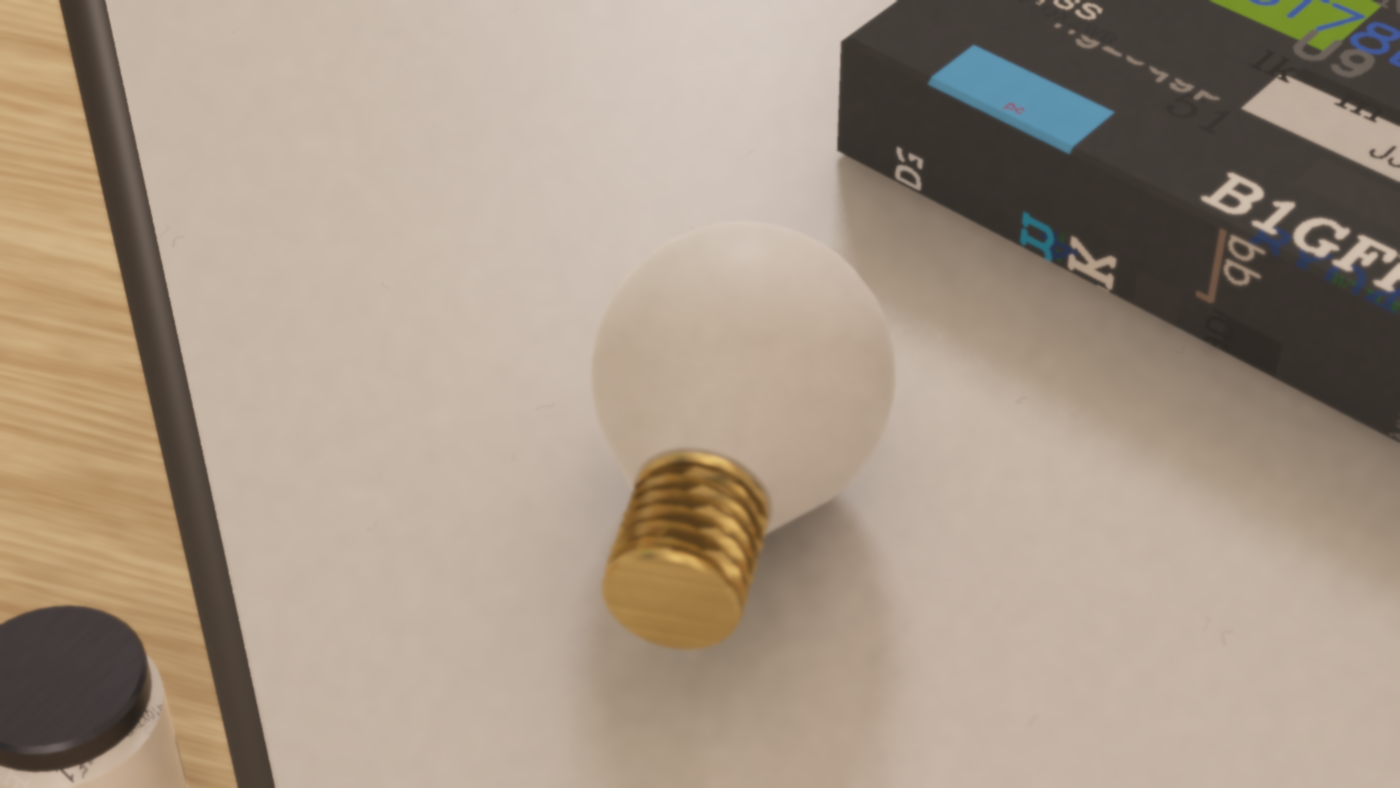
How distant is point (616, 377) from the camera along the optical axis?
0.992 feet

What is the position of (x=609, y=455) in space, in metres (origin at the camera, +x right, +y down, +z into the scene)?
(-0.012, 0.008, 0.330)

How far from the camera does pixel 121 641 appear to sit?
0.964 meters

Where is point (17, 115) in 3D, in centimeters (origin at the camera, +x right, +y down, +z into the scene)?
(-38.2, -15.6, 140.1)

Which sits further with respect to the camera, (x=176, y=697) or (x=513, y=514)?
(x=176, y=697)

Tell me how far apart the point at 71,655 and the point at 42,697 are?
0.022 meters

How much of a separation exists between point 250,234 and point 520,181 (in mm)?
40

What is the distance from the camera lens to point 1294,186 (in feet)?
1.098

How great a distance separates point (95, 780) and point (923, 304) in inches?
26.16

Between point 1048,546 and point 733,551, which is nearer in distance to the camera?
point 733,551

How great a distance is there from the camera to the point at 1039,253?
356mm

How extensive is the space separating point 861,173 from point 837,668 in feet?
0.312

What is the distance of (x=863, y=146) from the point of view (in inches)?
14.55

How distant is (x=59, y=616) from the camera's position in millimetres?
973

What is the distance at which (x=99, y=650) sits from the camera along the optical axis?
0.961m

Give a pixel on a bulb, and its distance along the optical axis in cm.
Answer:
(730, 414), 29.3 cm

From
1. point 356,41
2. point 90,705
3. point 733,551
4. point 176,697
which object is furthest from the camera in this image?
point 176,697

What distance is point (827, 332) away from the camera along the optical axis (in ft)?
0.977
